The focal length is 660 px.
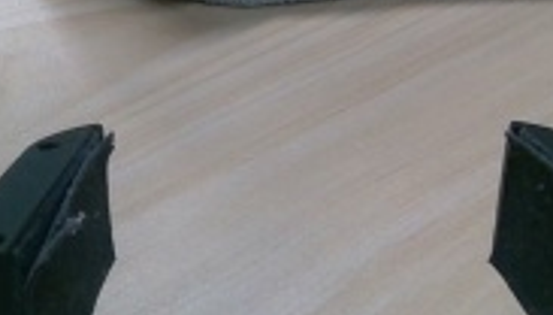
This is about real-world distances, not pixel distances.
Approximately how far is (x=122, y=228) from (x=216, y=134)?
0.138 ft

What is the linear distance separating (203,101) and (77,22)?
0.05 metres

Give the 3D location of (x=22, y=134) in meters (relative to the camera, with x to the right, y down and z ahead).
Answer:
(-0.069, -0.006, 0.175)

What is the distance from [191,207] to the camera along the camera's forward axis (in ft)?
0.57

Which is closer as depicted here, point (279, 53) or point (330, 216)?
point (330, 216)

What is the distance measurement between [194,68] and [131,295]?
0.08 m

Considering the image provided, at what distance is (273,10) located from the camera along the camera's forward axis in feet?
0.77

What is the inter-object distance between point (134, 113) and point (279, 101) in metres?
0.05

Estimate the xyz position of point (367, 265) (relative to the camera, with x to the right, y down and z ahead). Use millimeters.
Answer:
(24, 28, 178)

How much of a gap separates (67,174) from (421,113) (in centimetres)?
15.7

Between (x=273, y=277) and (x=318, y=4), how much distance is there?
0.12 metres

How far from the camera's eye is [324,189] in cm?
19.0

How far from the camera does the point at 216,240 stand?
17.1cm

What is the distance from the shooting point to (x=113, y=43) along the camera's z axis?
0.20 meters

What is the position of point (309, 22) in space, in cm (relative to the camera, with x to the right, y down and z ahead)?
(1.2, -4.8, 23.5)

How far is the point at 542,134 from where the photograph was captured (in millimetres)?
98

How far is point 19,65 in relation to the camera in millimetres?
189

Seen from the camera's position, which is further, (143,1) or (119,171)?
(143,1)

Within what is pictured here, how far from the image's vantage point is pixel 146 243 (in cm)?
16.5

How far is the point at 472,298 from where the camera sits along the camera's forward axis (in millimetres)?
180
